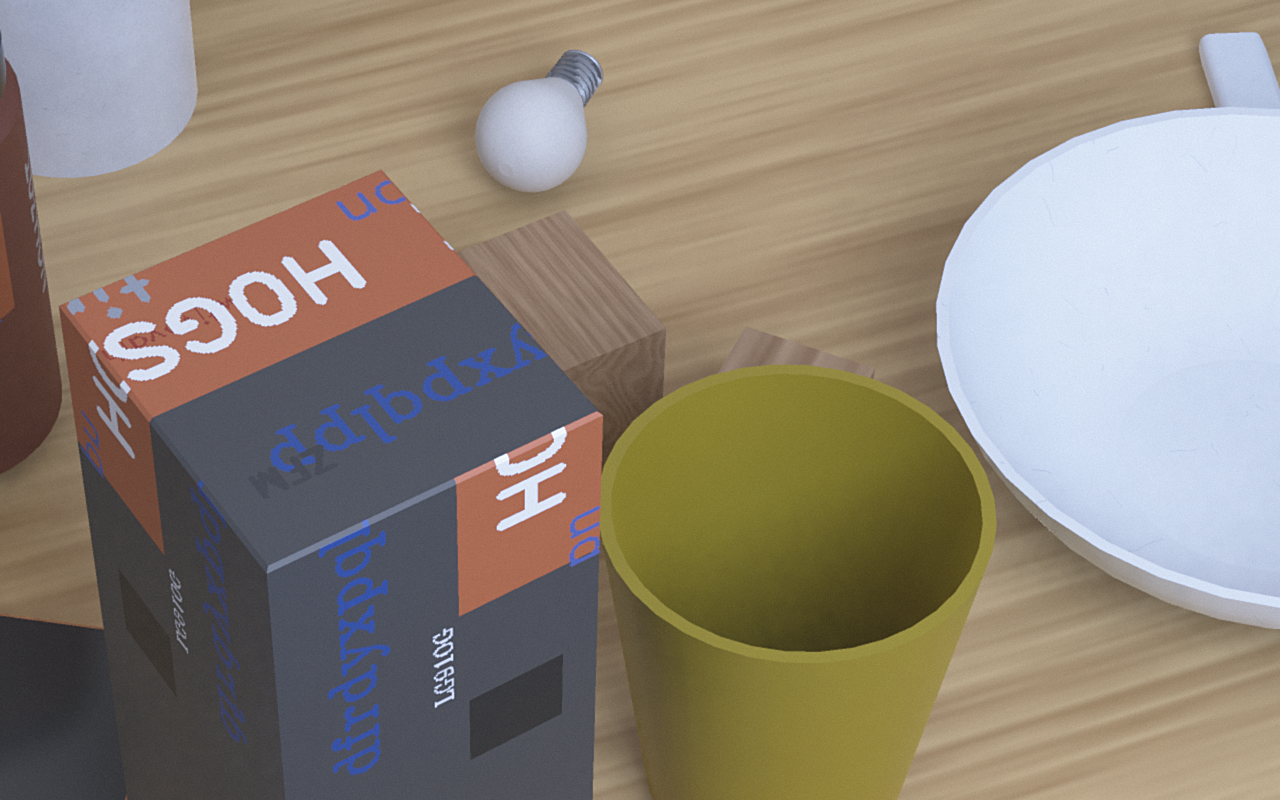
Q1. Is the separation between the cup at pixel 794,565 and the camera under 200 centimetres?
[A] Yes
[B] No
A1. A

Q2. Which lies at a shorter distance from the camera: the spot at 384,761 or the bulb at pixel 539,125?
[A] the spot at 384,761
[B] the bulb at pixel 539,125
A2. A

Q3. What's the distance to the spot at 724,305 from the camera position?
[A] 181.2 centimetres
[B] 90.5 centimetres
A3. B

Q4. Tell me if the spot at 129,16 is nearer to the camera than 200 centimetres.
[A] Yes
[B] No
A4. A

